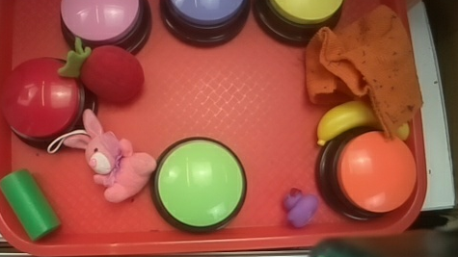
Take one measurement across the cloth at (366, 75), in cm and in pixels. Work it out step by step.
True size ≈ 9.5 cm
Edge pixels: (307, 86), (414, 67)
Size in the image = √((414 - 307)² + (86 - 67)²) = 109 px
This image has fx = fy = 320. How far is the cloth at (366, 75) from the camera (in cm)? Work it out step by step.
Depth = focal length × true size / size in the image = 320 × 9.5 / 109 = 27.9 cm
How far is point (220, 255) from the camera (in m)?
0.296
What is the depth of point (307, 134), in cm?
30.6
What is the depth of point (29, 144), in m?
0.305
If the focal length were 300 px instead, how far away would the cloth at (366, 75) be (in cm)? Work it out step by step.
Depth = focal length × true size / size in the image = 300 × 9.5 / 109 = 26.1 cm
